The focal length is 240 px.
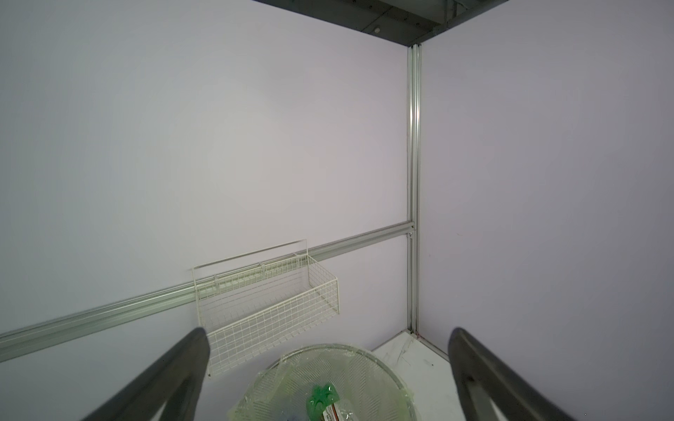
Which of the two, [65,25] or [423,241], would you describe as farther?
[423,241]

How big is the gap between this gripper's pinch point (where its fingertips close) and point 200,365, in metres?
0.05

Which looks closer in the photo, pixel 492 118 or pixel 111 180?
pixel 111 180

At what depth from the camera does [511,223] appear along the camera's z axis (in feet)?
2.05

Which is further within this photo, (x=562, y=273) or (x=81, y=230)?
(x=562, y=273)

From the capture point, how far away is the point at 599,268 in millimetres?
500

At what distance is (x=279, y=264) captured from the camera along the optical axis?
23.62 inches

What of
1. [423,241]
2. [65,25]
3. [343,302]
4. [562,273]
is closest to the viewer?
[65,25]

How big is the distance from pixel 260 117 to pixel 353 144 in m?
0.27

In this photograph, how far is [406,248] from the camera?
887mm

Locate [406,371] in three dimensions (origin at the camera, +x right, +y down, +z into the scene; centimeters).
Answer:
(23.8, 48.0, 73.9)

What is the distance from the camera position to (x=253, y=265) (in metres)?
0.57

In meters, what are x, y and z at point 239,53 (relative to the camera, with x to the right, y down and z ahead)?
(-0.193, -0.307, 0.505)

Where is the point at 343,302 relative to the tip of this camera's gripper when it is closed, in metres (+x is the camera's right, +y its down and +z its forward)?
(0.043, 0.232, 0.659)

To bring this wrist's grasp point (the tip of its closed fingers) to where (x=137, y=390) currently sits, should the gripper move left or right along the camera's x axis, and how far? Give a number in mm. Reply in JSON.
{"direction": "left", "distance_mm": 51}

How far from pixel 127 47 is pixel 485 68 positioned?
793mm

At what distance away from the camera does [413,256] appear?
34.90 inches

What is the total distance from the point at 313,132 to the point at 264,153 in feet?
0.47

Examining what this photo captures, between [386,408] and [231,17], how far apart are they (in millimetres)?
747

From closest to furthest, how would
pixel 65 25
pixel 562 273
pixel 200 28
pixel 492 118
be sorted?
pixel 65 25
pixel 200 28
pixel 562 273
pixel 492 118

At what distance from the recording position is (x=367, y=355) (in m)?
0.44

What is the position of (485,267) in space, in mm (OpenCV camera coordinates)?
(455, 165, 695)

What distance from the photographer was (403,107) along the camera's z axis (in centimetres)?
79.0

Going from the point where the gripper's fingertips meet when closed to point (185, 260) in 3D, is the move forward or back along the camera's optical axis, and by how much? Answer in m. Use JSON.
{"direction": "forward", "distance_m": 0.401}

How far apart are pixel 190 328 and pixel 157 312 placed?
7.7cm

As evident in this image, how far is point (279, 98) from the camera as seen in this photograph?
561 mm

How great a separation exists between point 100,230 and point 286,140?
389 millimetres
